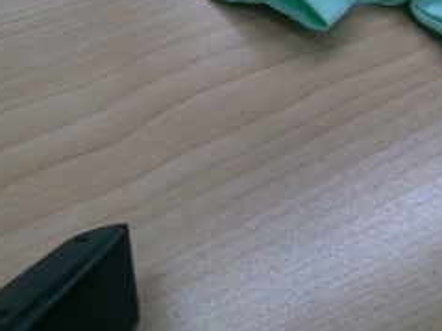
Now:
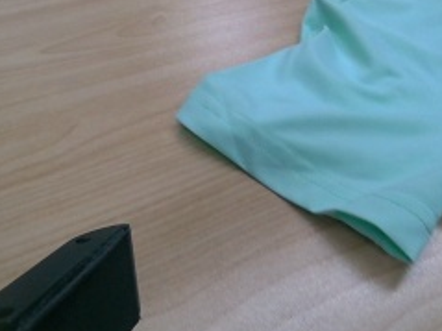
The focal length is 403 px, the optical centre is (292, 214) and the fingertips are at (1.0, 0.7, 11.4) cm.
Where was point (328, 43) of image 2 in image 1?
out of view
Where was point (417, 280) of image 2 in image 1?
[337, 60]
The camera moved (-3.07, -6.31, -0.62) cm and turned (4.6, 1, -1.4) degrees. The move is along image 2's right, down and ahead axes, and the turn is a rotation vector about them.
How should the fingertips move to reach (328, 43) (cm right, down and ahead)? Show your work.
Same point in image 1: out of view, so can't triangulate
Estimated depth ≈ 20.6 cm
Right of the camera = (x - centre x) * depth / focal length = (328 - 292) * 20.6 / 403 = 1.8 cm
Down from the camera = (y - centre y) * depth / focal length = (43 - 214) * 20.6 / 403 = -8.7 cm
Offset = (right, down, depth) - fingertips = (1.8, -8.7, 20.6) - (1.0, 0.7, 11.4) = (0.8, -9.4, 9.2) cm
Between the fingers? no
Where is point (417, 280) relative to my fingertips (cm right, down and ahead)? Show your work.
Same point in image 1: (337, 60)
Lens distortion: small
With the camera's turn undone = (337, 60) rotated by (-4.6, -1, 1.4) degrees = (332, 97)
Shift in y = 97 - 280 = -183 px
Pixels from centre = 97 - 214 = -117 px
Depth = (focal length * move down - pixels from centre * move ahead) / shift = (403 * (-6.31) - (-117) * (-0.62)) / (-183) = (-2542.93 - 72.54) / (-183) = -2615.47 / (-183) = 14.3 cm
Right of the camera = (x - centre x) * depth / focal length = (417 - 292) * 14.3 / 403 = 4.4 cm
Down from the camera = (y - centre y) * depth / focal length = (280 - 214) * 14.3 / 403 = 2.3 cm
Offset = (right, down, depth) - fingertips = (4.4, 2.3, 14.3) - (1.0, 0.7, 11.4) = (3.4, 1.6, 2.9) cm
Between the fingers? no
